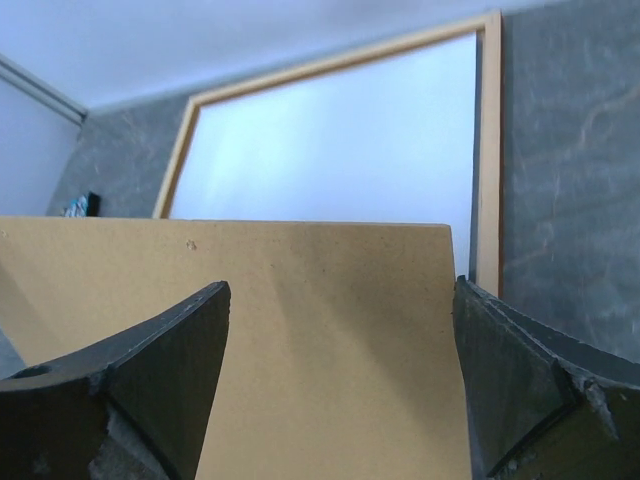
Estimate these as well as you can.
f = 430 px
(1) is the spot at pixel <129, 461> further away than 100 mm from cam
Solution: No
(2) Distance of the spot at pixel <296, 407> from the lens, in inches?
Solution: 8.2 in
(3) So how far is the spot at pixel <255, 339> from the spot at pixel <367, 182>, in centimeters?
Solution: 27.7 cm
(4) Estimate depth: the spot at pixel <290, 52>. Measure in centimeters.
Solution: 59.4 cm
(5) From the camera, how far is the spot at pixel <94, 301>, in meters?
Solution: 0.265 m
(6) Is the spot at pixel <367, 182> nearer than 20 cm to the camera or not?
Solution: No
